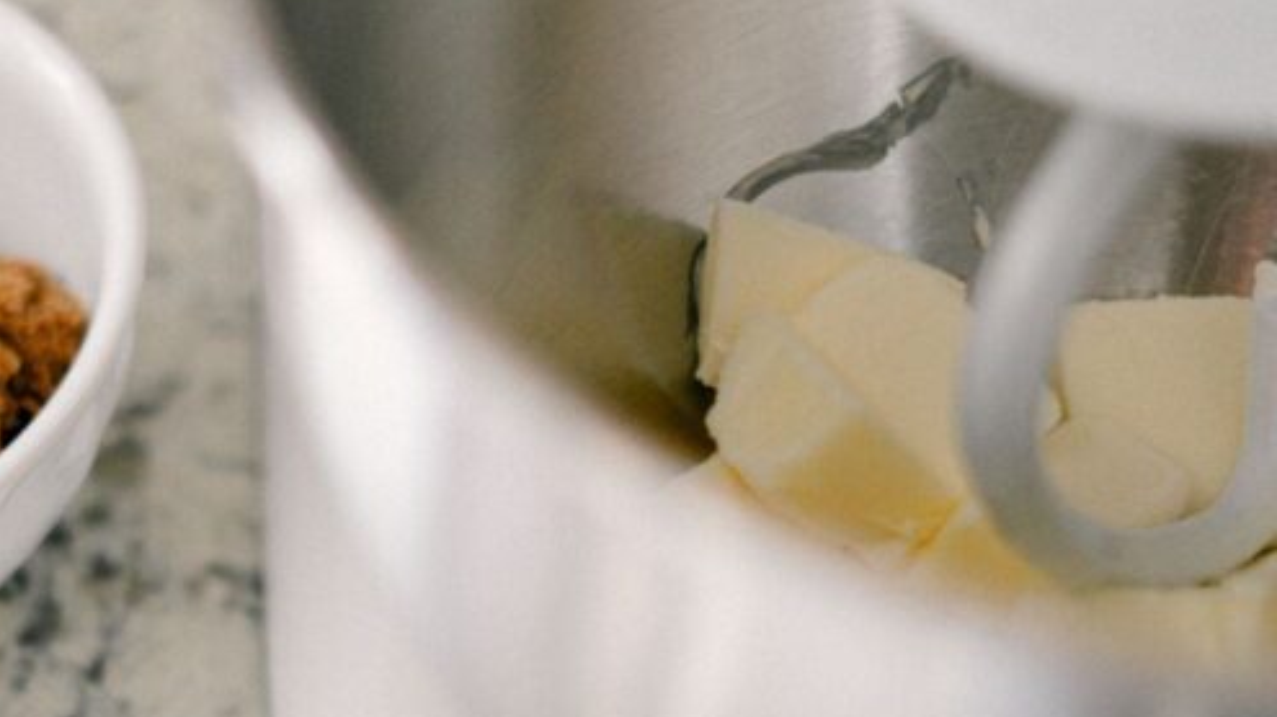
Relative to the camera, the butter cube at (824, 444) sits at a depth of 623 millimetres.
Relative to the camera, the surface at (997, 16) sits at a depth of 492 millimetres.
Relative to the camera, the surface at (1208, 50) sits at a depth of 488 millimetres.
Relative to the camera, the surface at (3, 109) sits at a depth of 684 millimetres.
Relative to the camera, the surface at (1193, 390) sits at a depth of 643 millimetres.
